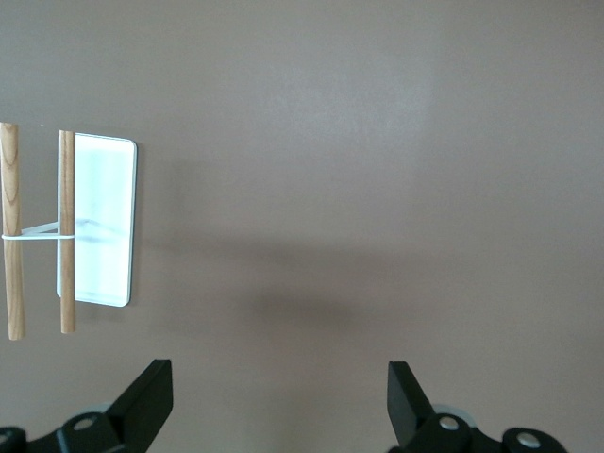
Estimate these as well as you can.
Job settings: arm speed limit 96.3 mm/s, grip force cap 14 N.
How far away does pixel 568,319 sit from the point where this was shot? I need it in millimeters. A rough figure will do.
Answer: 506
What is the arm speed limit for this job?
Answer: The arm speed limit is 96.3 mm/s.
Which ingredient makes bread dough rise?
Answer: Yeast
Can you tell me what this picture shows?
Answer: Two black gripper fingers reach in from the bottom edge in front of a plain surface, with an object made of two wooden bars, a thin white connecting piece and a pale flat panel at the left.
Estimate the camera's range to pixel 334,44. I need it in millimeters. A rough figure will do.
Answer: 461
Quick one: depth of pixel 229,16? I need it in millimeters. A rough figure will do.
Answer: 462
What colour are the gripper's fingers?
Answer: The gripper's fingers are black.
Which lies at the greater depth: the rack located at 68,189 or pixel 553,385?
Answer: pixel 553,385
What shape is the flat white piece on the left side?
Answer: It is a rectangle with rounded corners.
